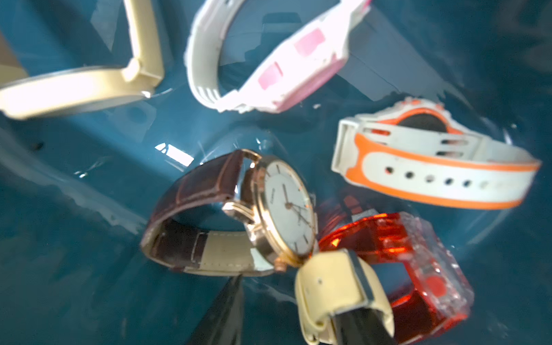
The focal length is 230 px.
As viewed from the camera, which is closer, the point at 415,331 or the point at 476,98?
the point at 476,98

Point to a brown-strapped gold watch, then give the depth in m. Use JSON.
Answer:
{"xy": [244, 212], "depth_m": 0.074}

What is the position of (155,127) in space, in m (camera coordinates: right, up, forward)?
(-0.051, 0.018, 0.099)

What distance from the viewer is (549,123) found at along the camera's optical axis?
0.247 ft

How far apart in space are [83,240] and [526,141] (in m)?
0.185

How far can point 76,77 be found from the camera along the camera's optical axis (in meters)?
0.058

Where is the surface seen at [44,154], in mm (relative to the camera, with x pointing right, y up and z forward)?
(-99, 8, 103)

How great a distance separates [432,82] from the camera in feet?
0.282

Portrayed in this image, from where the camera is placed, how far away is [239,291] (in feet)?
0.301

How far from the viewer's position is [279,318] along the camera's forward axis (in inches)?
5.21

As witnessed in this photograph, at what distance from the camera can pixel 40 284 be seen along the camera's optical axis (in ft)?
0.287

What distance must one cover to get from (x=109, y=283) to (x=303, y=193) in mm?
85

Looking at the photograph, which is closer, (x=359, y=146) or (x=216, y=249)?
(x=359, y=146)

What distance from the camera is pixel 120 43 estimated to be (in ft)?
0.279

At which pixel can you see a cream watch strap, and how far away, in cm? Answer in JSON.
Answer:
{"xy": [334, 283], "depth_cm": 7.1}

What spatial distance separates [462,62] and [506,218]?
0.074 m

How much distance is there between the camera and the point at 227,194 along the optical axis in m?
0.073

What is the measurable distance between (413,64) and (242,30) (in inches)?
2.59
